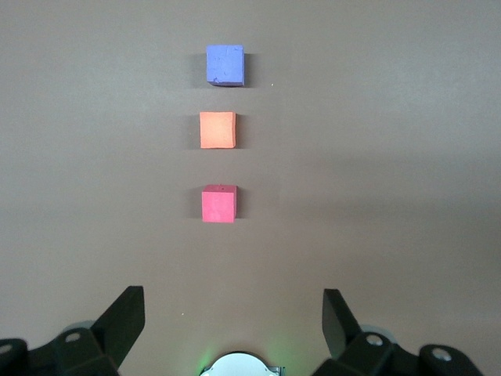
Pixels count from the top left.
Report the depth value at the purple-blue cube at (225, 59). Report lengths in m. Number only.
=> 0.509
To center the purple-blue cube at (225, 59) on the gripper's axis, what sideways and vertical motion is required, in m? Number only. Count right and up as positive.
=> (-0.037, 0.254)
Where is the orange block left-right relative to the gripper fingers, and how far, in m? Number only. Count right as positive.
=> -0.054
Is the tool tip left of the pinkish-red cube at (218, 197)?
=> No
